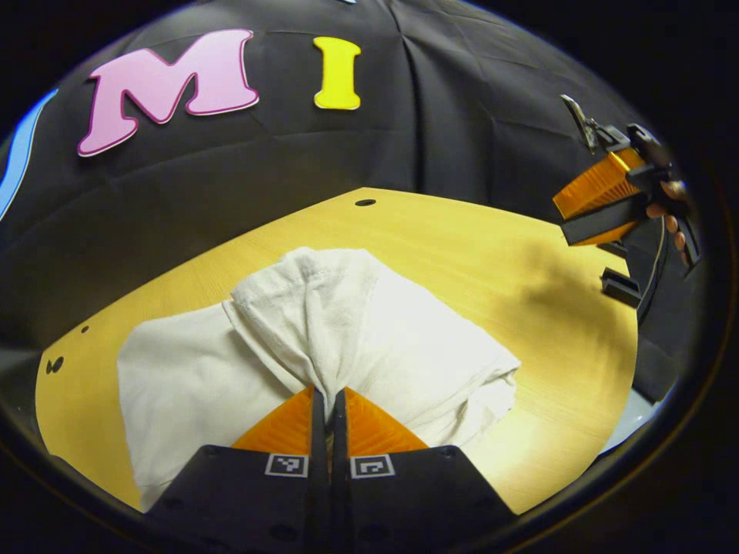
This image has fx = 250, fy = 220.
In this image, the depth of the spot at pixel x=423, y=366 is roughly 15.7cm.
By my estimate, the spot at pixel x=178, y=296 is 32.8cm from the camera.
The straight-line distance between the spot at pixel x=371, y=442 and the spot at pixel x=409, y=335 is 10.6cm.
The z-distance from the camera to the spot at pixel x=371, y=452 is 7.0cm.
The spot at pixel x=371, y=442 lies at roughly 7.8cm from the camera.
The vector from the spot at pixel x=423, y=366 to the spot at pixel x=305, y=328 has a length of 8.6cm.
